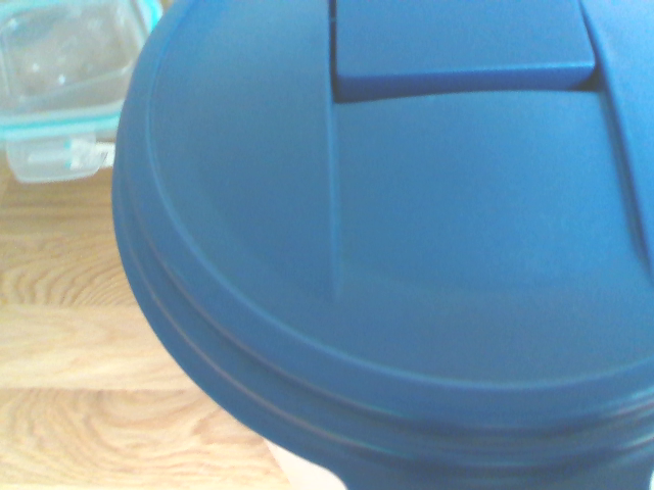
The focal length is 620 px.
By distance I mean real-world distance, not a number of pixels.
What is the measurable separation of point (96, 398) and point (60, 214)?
0.421 feet

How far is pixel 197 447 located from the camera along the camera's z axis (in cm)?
32.8

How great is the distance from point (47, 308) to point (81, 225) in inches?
2.29

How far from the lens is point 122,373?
349mm

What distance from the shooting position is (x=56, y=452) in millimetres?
329

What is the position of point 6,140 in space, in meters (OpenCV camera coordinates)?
(-0.192, -0.059, 0.374)

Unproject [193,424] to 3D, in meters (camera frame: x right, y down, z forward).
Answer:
(-0.072, 0.099, 0.334)

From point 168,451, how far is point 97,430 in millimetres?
41

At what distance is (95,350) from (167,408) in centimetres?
5.6

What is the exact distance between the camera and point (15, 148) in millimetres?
376

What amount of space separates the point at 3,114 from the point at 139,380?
0.183 metres

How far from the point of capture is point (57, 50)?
408 millimetres

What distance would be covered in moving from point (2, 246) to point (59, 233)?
0.115ft

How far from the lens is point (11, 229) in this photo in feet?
1.308

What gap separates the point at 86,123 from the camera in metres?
0.373

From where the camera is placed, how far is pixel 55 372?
0.351 metres

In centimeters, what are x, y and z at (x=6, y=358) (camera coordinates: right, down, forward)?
(-18.2, 6.8, 35.5)

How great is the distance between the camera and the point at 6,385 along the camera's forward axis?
0.347 meters
